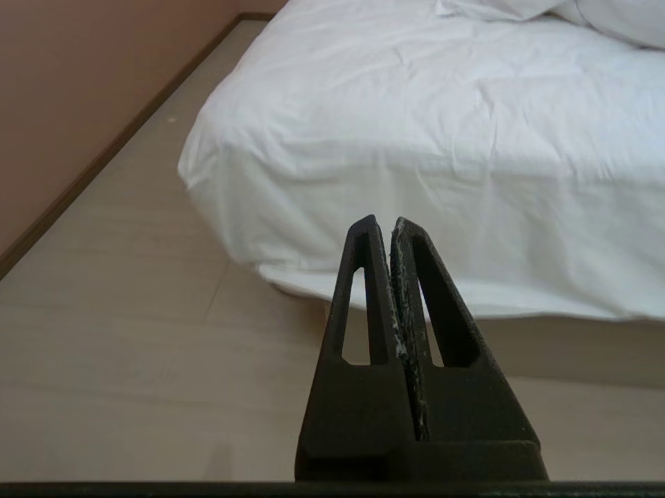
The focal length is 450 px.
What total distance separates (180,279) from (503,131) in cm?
87.0

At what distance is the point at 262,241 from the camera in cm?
68.9

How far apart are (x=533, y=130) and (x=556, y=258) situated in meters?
0.175

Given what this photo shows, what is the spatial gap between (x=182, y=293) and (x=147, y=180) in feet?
1.696

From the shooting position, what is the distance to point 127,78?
1610 mm

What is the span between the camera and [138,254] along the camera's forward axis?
3.992 ft

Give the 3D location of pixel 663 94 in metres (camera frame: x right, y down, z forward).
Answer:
(0.442, -0.207, 0.576)

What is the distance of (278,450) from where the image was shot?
2.702ft

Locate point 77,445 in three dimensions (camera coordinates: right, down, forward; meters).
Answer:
(-0.475, 0.369, 0.858)

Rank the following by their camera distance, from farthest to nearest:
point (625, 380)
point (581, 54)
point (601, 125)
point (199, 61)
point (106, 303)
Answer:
point (199, 61)
point (106, 303)
point (625, 380)
point (581, 54)
point (601, 125)

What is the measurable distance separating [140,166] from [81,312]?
1.962 ft

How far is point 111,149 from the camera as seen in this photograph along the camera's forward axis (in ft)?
5.089

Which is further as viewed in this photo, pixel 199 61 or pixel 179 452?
pixel 199 61

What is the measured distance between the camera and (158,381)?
943 millimetres

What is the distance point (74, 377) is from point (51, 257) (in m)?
0.414

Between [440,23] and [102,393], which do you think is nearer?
[440,23]

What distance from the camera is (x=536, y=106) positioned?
1.843ft

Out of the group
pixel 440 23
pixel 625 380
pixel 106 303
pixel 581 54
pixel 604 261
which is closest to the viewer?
pixel 604 261

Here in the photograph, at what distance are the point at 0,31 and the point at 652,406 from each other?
1.686 meters

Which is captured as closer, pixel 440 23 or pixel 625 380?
pixel 440 23

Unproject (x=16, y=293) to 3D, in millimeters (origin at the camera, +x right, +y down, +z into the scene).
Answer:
(-773, 110, 1138)

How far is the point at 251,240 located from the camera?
27.46 inches

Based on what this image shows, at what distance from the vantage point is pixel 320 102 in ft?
1.978
